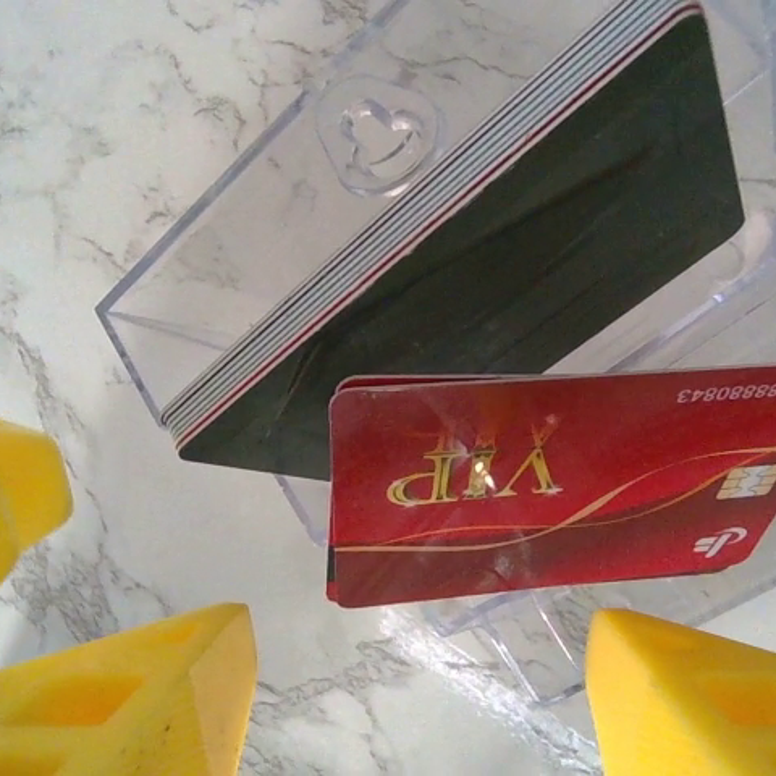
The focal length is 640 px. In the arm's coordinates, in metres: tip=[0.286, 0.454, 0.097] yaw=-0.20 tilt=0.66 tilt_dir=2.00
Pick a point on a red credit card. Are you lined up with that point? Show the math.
Red credit card: pixel (487, 485)
Spot straight below the gripper: (485, 599)
Offset right in the image ≈ 0.007 m
Offset up in the image ≈ 0.023 m
Image right, in the arm's axes = (cos(yaw), sin(yaw)) = (cos(-0.20), sin(-0.20)) = (0.980, -0.199)
Image up, in the arm's axes = (-sin(yaw), cos(yaw)) = (0.199, 0.980)
Move = offset right * image right + offset up * image up = 0.007 * (0.980, -0.199) + 0.023 * (0.199, 0.980) = (0.011, 0.021) m
Goal = tip + move = (0.286, 0.454) + (0.011, 0.021) = (0.297, 0.475) m
Length of the move = sqrt(0.011^2 + 0.021^2) = 0.024 m
Lined up (within 0.02 m)? 0.024 >= 0.02, so no
